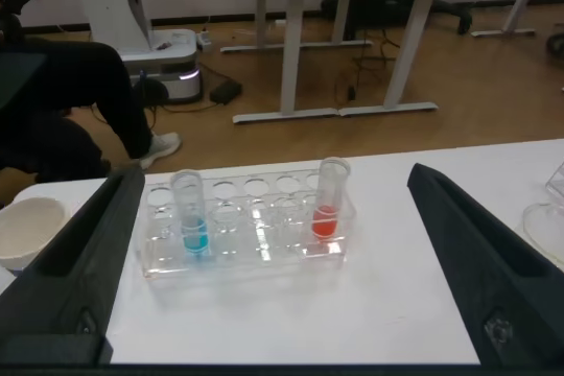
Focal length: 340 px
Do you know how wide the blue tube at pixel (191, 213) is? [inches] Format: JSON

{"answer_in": 1.1}

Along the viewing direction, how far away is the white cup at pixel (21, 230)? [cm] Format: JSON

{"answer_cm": 33.0}

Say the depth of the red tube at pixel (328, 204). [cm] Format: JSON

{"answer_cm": 35.3}

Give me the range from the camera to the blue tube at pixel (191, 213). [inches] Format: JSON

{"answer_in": 13.1}

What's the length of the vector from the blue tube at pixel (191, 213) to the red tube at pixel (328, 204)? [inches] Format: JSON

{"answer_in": 5.6}

